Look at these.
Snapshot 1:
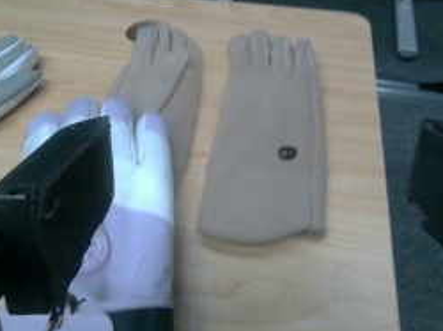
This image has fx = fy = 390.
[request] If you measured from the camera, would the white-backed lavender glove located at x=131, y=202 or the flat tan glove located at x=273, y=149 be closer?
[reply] white-backed lavender glove
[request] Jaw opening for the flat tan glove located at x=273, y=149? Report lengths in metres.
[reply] 0.085
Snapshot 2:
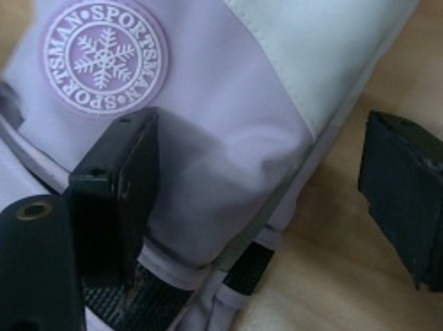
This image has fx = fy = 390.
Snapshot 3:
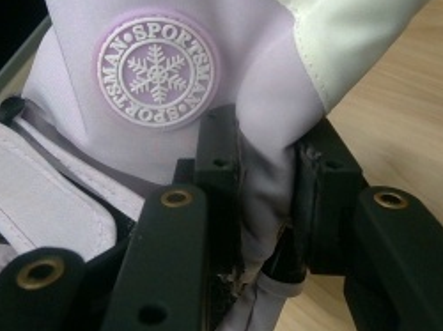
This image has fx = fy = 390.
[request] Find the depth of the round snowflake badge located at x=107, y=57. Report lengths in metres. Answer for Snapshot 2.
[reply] 0.096
